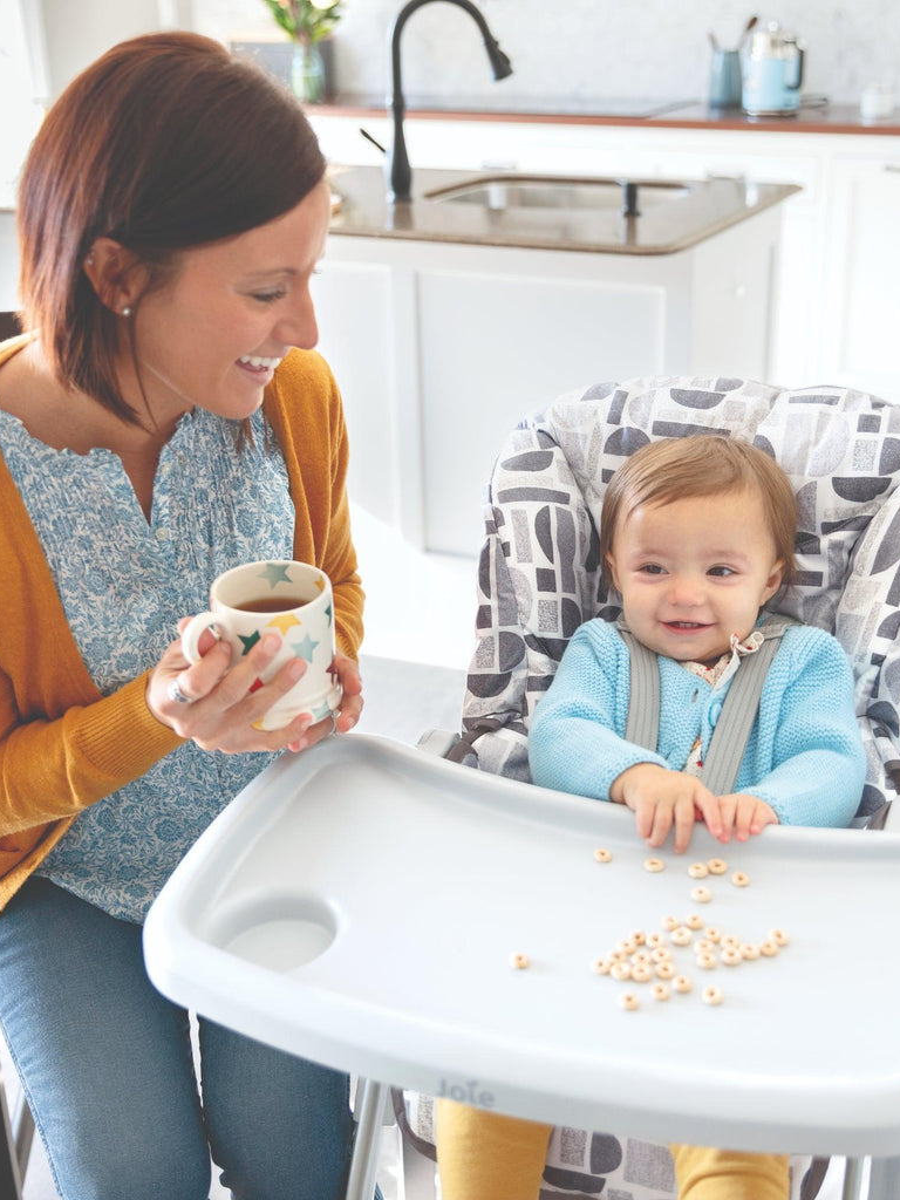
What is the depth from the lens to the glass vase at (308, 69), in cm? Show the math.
Edge pixels: (308, 43), (308, 104)
Real size across the line of sight: about 22.3 cm
Size in the image = 104 - 43 = 61 px
Focal length: about 1360 px
Distance = focal length * real size / size in the image = 1360 * 22.3 / 61 = 497.2 cm
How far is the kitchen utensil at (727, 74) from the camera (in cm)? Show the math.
Edge pixels: (725, 47), (724, 109)
Real size across the line of sight: about 19.7 cm
Size in the image = sqrt((725 - 724)^2 + (109 - 47)^2) = 62 px
Distance = focal length * real size / size in the image = 1360 * 19.7 / 62 = 432.1 cm
